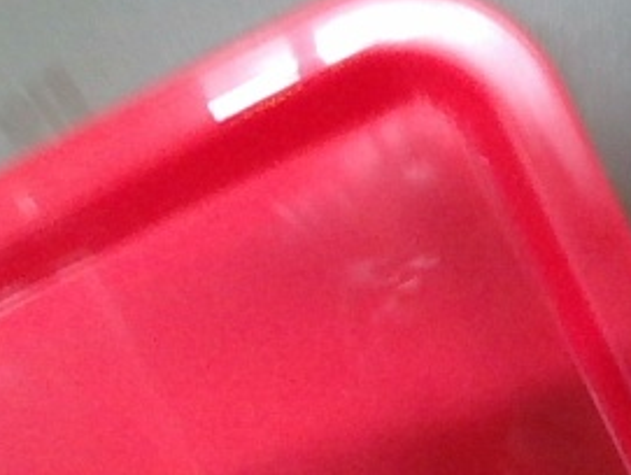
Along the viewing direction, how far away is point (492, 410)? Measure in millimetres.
216 mm
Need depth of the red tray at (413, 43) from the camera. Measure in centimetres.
18.7 cm
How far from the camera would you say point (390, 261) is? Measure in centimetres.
21.6 cm
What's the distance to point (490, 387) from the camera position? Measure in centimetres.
21.5 cm
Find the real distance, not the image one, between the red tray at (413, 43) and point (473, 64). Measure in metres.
0.014 m
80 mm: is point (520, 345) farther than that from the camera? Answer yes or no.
yes
